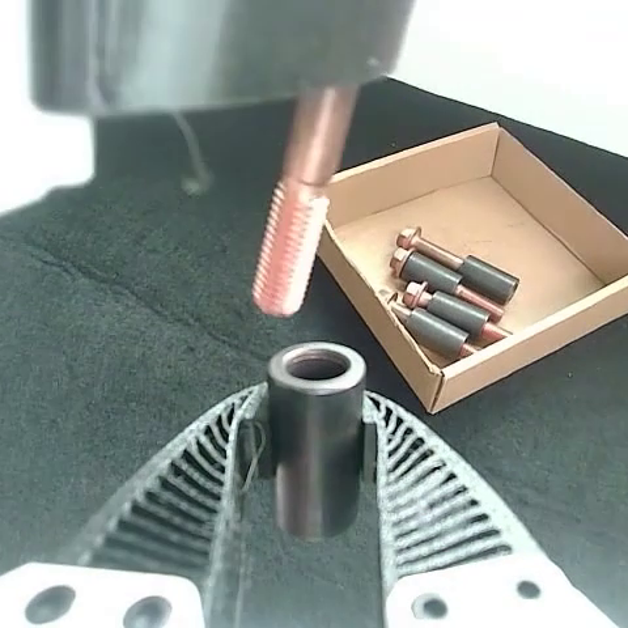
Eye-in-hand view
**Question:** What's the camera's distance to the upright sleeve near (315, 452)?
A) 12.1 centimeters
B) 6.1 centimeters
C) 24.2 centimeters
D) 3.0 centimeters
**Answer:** A

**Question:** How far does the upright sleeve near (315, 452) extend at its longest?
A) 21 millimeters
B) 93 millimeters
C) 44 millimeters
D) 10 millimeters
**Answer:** C

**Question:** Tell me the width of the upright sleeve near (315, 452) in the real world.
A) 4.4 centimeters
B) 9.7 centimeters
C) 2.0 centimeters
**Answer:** C

